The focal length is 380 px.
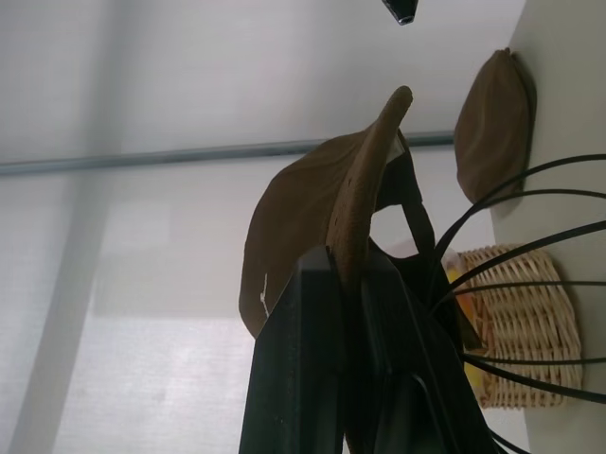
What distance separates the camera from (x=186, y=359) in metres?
0.800

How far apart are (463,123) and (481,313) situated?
34.5 centimetres

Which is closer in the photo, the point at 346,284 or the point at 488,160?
the point at 346,284

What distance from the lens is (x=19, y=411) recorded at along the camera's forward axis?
79.8 centimetres

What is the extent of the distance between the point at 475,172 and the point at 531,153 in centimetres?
9.5

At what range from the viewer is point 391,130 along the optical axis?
103mm

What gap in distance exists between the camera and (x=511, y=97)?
47.7cm

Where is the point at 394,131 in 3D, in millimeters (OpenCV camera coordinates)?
(25, -27, 103)

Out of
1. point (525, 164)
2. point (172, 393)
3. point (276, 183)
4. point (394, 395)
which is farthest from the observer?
point (172, 393)

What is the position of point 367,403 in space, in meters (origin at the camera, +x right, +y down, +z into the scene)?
(0.011, 0.030, 0.065)

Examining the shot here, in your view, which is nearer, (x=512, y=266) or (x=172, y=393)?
(x=512, y=266)

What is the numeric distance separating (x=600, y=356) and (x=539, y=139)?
26.2 cm

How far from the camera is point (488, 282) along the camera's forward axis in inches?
16.83

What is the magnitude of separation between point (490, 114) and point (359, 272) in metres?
0.526

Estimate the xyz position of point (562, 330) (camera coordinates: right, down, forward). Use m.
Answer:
(0.275, 0.108, 0.389)

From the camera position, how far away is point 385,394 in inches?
2.41

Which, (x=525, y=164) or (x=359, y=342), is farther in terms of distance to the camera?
(x=525, y=164)

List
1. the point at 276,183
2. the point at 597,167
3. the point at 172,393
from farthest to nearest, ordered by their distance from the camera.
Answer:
the point at 172,393 → the point at 597,167 → the point at 276,183

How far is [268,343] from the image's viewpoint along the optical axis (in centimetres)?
6.8

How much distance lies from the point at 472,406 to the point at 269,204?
0.152m

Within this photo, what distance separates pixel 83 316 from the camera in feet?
2.803

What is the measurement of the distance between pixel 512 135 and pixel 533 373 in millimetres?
294

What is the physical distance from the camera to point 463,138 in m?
0.617
